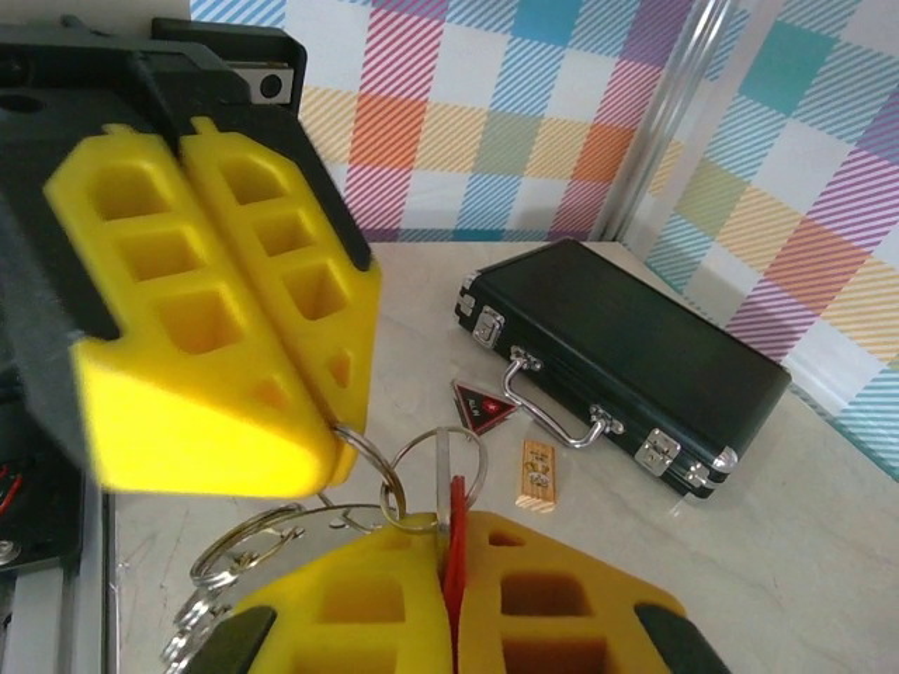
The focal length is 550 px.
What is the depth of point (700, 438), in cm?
44.7
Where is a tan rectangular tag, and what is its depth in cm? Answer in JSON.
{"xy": [537, 473], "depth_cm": 44.0}
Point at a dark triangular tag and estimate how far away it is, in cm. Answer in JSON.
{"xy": [483, 409], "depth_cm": 49.6}
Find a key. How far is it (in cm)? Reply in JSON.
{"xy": [451, 563], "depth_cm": 7.1}
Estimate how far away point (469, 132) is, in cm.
71.9
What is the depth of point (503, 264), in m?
0.59
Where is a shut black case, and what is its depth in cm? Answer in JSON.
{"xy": [634, 351], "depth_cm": 52.2}
